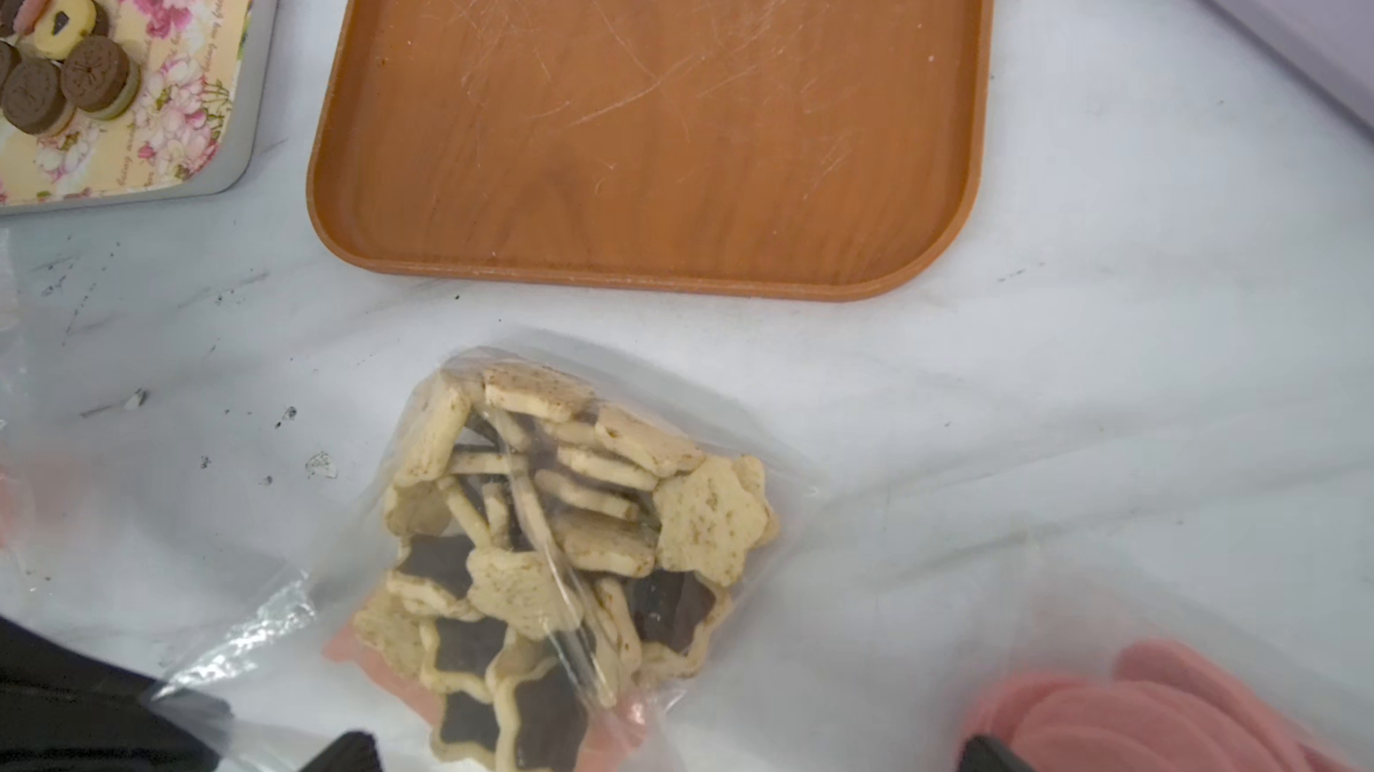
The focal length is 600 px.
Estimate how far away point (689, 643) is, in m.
0.147
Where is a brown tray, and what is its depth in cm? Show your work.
Pixel: (659, 113)
Edges: (321, 115), (985, 115)
Apparent size = 985 - 321 = 664 px
Physical size ≈ 22.2 cm
Distance = focal length × physical size / apparent size = 600 × 22.2 / 664 = 20.1 cm
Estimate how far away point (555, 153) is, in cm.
20.5
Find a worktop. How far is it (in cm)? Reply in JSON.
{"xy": [1173, 370], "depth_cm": 15.5}
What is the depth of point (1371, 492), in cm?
14.2
